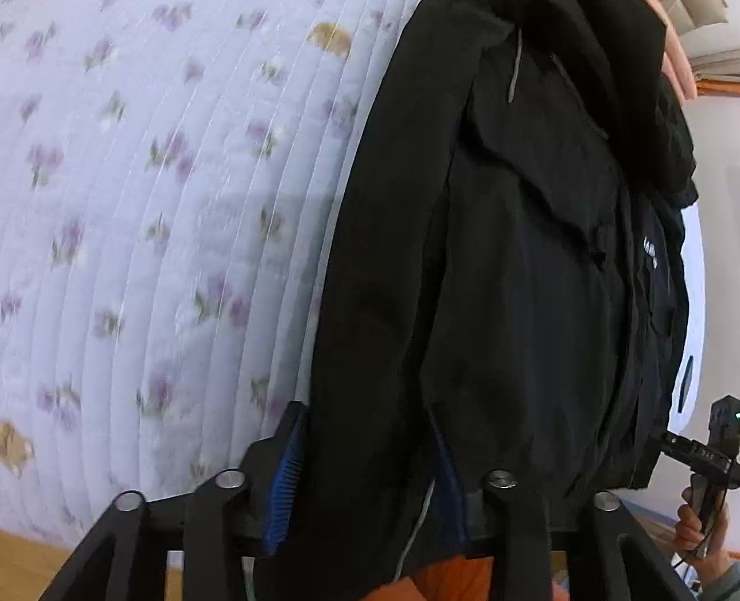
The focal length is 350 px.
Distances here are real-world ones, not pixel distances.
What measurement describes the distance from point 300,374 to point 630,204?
0.991 feet

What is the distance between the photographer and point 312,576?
0.294 feet

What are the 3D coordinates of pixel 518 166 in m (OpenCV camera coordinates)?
(0.067, -0.062, 0.143)

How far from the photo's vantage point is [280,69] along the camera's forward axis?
0.352 feet

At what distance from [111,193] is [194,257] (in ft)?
0.112

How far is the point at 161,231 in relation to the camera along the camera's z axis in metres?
0.090

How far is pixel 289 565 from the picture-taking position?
0.291ft

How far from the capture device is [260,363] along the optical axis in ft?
0.347

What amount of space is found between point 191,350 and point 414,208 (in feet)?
0.268

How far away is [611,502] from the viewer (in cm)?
5.3

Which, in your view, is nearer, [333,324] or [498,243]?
[333,324]

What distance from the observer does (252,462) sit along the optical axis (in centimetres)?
7.4

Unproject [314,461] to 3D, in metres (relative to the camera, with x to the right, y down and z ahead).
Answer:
(-0.016, 0.048, 0.096)

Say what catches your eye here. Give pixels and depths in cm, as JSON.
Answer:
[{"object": "large black jacket", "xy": [521, 249], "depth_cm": 13.8}, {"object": "floral quilted bed", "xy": [120, 186], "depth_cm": 8.1}]

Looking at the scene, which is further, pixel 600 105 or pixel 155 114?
pixel 600 105

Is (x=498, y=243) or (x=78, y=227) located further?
(x=498, y=243)

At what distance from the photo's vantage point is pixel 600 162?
20.1cm
